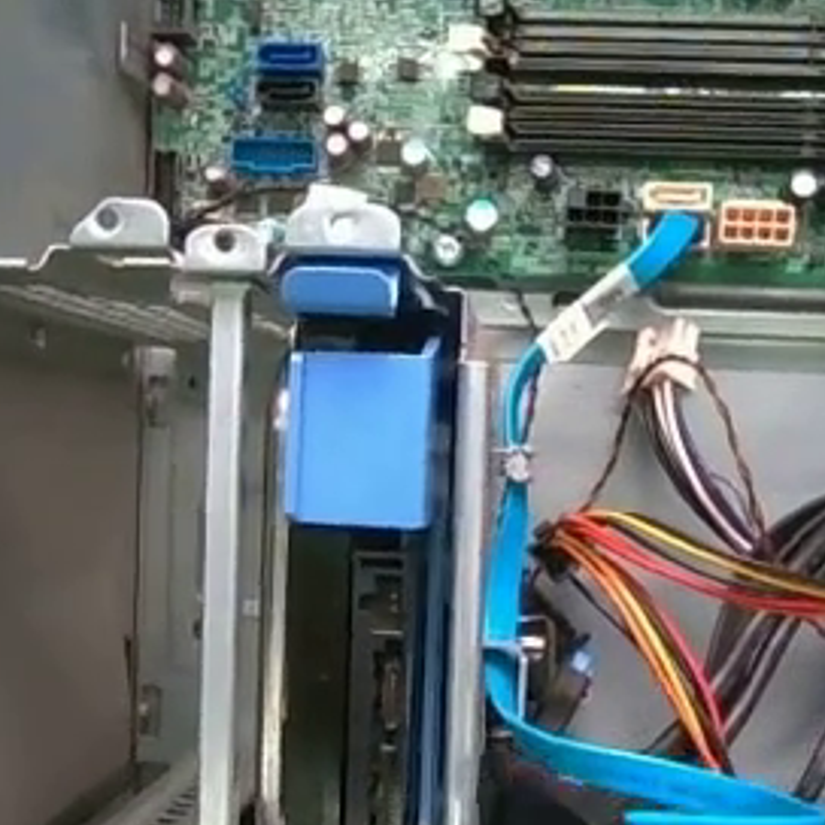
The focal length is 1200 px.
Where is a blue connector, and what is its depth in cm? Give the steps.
Pixel: (262, 156)
Endpoints: (232, 156), (319, 156)
Apparent size = 319 - 232 = 87 px
Actual size ~ 2.3 cm
Distance = focal length * actual size / apparent size = 1200 * 2.3 / 87 = 31.7 cm
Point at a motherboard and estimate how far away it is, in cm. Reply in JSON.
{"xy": [538, 13], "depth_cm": 30.6}
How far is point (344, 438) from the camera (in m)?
0.181
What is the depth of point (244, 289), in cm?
18.3
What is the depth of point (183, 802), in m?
0.285
